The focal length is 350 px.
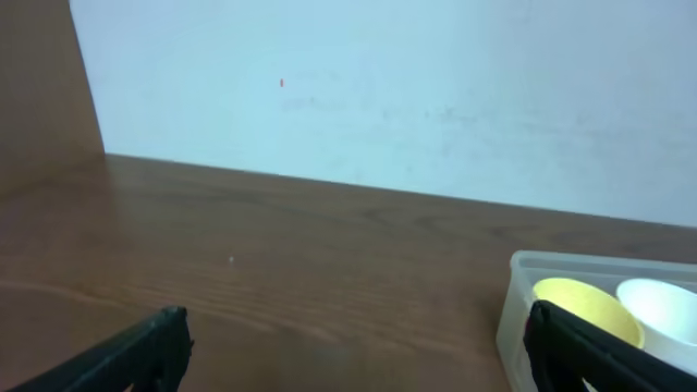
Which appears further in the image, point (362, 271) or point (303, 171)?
point (303, 171)

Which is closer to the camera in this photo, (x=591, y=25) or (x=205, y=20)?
(x=591, y=25)

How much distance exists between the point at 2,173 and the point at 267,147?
0.391m

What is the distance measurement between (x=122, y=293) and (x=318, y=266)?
8.20 inches

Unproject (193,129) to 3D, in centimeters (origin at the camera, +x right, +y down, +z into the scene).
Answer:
(-29.1, -12.4, 64.8)

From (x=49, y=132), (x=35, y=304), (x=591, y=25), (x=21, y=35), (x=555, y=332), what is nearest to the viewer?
(x=555, y=332)

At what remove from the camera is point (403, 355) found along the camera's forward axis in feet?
1.064

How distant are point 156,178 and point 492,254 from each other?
55.5cm

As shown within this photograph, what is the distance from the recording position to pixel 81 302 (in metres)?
0.347

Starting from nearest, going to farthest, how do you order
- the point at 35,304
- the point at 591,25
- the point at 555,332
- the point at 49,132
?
the point at 555,332 → the point at 35,304 → the point at 591,25 → the point at 49,132

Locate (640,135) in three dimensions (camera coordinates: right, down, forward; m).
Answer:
(0.448, -0.095, 0.542)

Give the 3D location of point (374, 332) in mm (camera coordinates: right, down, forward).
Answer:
(22, 133, 346)

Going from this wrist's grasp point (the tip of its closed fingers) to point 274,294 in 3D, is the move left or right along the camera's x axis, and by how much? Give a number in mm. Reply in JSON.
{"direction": "left", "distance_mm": 82}

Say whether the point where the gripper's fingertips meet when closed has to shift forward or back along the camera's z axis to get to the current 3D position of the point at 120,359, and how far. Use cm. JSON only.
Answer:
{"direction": "back", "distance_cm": 2.7}

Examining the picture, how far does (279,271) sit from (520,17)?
47.3 centimetres

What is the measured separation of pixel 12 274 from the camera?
0.373 metres

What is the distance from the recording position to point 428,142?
588 mm

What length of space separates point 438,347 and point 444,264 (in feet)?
0.453

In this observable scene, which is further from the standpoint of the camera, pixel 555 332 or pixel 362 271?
pixel 362 271

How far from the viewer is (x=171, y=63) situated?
0.606 metres

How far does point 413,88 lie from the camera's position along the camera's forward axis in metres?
0.556

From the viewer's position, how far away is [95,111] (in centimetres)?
66.0

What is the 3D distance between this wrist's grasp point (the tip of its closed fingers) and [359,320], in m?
0.278

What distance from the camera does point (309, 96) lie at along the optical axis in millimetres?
591

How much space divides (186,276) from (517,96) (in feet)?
1.709

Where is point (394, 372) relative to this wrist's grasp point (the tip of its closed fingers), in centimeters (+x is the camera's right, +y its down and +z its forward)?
(3.8, 12.0, 21.2)

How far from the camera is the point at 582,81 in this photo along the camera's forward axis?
517 mm
